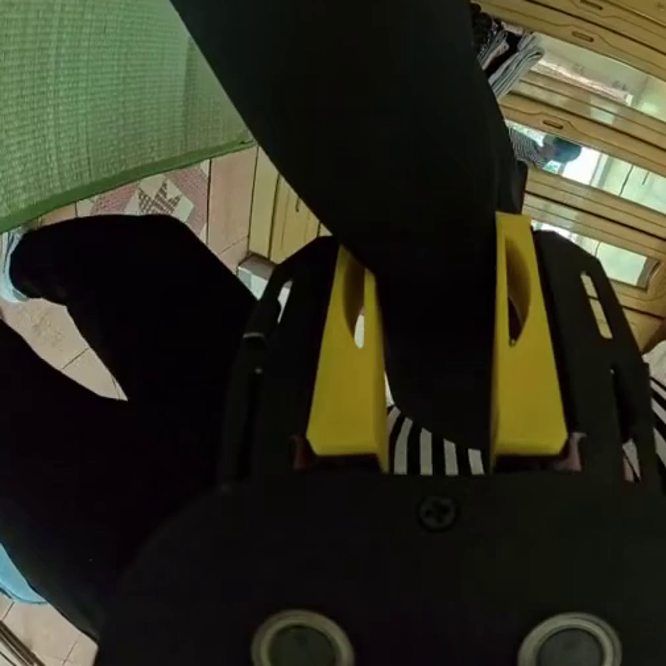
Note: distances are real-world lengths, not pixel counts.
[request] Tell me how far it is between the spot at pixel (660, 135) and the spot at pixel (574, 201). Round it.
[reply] ~49 cm
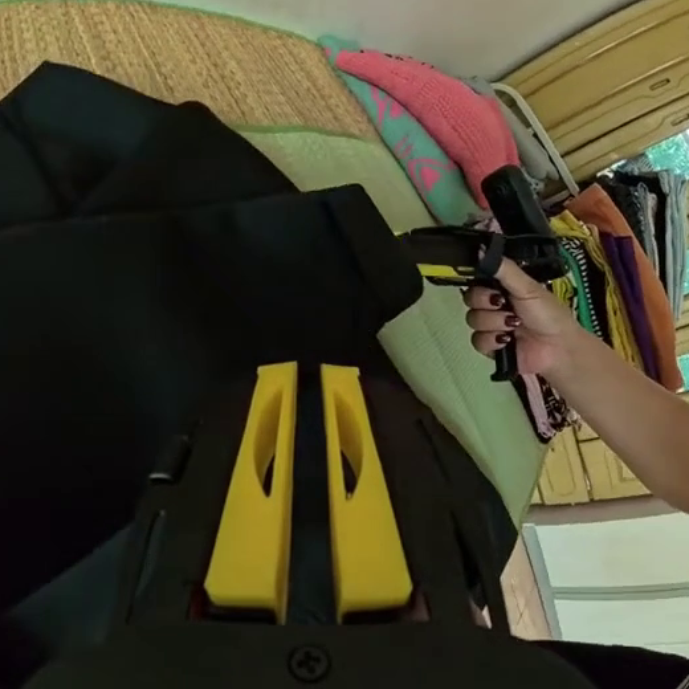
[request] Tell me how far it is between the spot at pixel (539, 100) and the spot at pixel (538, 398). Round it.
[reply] ~119 cm
